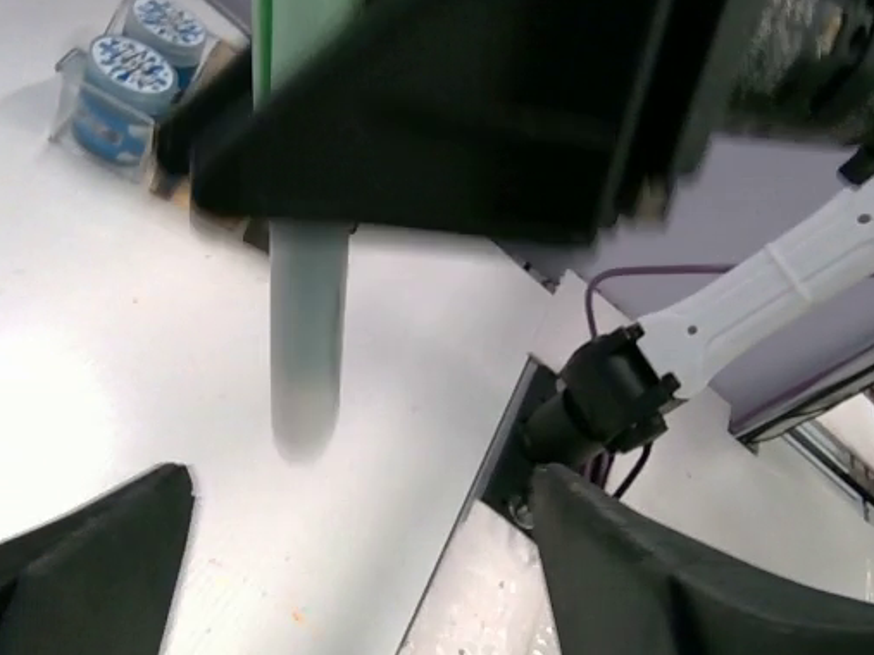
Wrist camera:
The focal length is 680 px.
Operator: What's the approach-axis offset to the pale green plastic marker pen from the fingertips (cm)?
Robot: 4.6 cm
